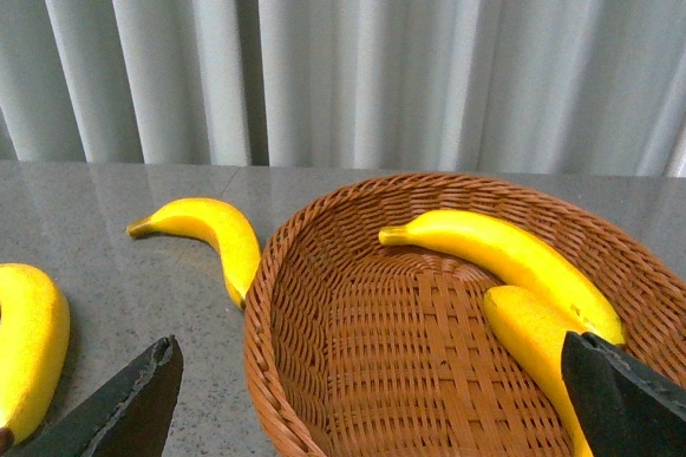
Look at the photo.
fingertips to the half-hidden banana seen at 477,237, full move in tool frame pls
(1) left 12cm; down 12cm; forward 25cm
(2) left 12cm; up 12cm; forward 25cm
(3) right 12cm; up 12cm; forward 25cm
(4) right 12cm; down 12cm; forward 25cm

4

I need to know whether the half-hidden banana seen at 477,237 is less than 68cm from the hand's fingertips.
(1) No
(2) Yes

2

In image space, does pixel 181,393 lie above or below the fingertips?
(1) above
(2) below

2

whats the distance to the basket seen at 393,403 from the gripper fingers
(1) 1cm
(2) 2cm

2

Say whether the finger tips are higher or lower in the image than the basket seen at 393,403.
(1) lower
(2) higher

2

